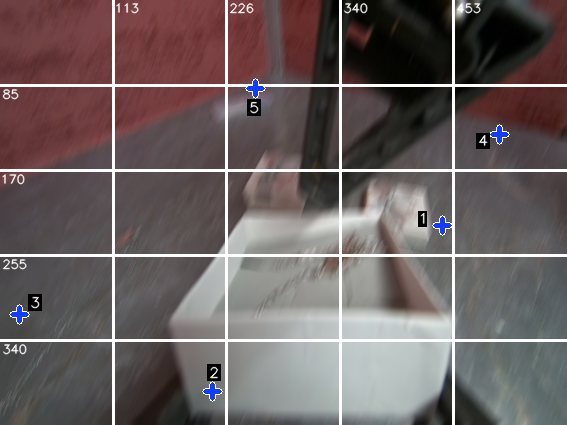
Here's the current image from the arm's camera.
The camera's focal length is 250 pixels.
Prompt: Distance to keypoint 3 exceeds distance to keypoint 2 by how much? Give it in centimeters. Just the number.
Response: 19.8

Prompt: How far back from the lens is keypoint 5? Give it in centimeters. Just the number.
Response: 65.9

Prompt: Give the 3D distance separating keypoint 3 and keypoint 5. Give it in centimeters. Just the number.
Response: 58.2

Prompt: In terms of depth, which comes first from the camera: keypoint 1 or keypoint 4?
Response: keypoint 1

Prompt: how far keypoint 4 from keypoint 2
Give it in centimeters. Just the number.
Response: 59.7

